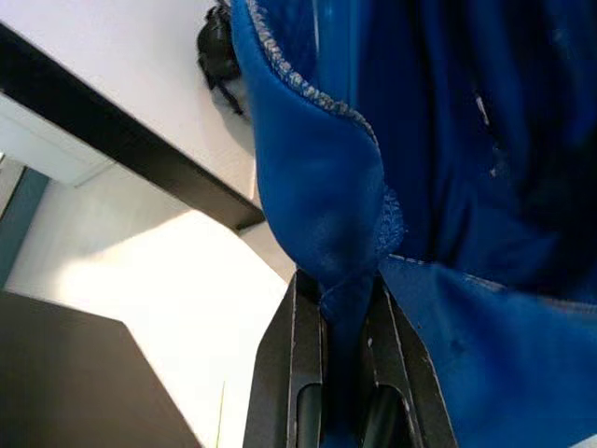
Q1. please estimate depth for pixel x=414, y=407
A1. ~6.4 centimetres.

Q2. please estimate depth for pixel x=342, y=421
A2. ~7.5 centimetres.

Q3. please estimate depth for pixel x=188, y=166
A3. ~101.0 centimetres.

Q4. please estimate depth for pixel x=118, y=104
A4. ~89.8 centimetres.

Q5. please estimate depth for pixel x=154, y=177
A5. ~103.9 centimetres.

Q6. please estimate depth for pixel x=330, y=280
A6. ~7.4 centimetres.

